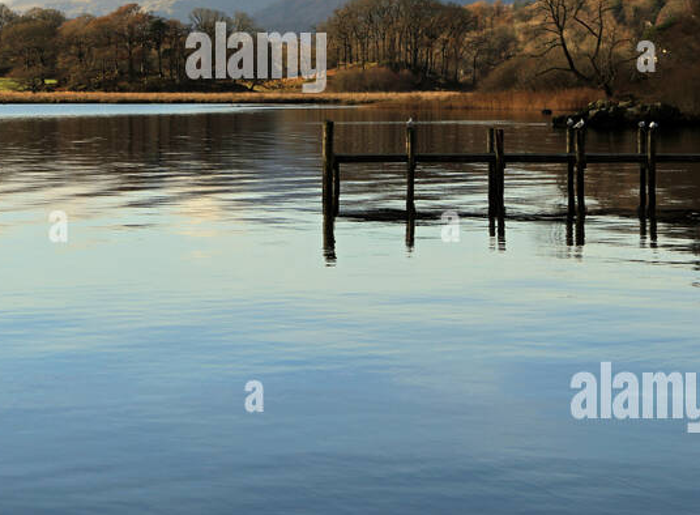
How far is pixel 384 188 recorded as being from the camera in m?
55.9

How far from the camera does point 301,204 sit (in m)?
48.3

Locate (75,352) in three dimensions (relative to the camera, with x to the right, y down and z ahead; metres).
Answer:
(-4.74, 1.63, 21.70)

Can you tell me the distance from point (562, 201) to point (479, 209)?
556cm

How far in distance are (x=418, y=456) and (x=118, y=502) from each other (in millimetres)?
3891

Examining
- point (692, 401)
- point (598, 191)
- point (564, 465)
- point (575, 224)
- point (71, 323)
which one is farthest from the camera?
point (598, 191)

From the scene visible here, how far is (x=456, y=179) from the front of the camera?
60879 mm

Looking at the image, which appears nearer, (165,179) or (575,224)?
(575,224)

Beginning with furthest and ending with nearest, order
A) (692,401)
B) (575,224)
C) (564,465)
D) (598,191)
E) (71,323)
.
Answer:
(598,191)
(575,224)
(71,323)
(692,401)
(564,465)

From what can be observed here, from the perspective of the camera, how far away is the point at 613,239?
1529 inches

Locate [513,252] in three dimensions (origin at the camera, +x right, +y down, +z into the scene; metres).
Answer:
(4.55, -0.16, 35.76)

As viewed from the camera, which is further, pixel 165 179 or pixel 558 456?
pixel 165 179

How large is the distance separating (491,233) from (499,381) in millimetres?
20458

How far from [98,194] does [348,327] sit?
2901 cm

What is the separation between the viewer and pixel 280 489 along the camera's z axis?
1453 centimetres

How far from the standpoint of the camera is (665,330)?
2442 cm

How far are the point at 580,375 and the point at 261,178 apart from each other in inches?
1612

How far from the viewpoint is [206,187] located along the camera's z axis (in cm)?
5475

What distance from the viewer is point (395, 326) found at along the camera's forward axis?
24.5m

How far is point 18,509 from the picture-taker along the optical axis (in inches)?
538

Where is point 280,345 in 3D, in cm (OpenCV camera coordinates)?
(-125, 155, 2257)

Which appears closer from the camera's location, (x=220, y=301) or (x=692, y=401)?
(x=692, y=401)

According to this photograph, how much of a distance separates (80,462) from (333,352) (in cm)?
735
